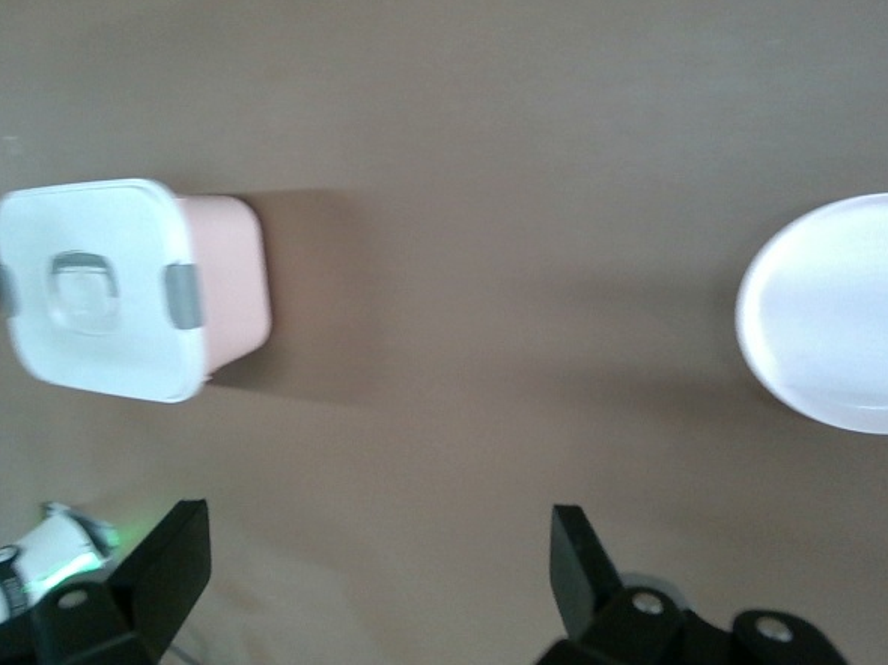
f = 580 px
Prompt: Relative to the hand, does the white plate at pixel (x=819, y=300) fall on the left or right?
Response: Right.

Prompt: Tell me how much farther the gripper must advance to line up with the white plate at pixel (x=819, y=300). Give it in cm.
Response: 30.0cm.

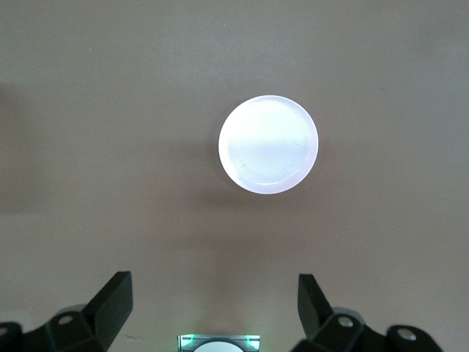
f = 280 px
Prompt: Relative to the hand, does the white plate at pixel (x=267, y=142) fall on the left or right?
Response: Right.

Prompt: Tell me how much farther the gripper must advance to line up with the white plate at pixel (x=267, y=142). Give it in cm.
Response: 38.9cm.

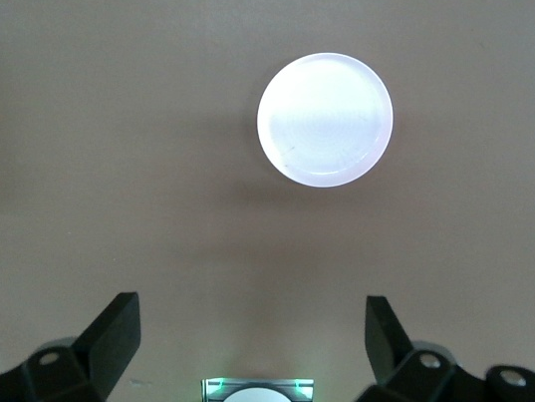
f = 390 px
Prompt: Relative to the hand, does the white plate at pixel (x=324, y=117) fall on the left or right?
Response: Right.

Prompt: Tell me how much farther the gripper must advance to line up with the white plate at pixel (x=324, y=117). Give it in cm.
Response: 38.9cm.

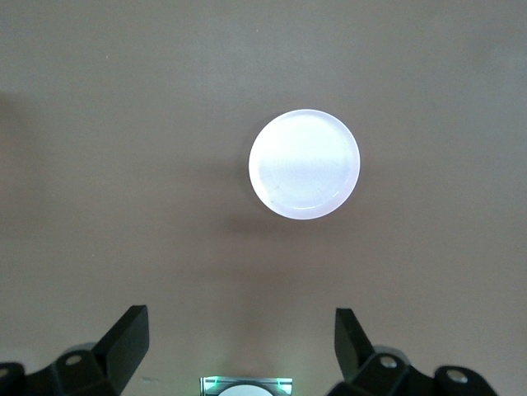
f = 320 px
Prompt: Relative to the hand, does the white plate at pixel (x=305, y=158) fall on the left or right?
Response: Right.

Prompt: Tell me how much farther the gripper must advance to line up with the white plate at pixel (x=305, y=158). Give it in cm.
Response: 39.2cm.

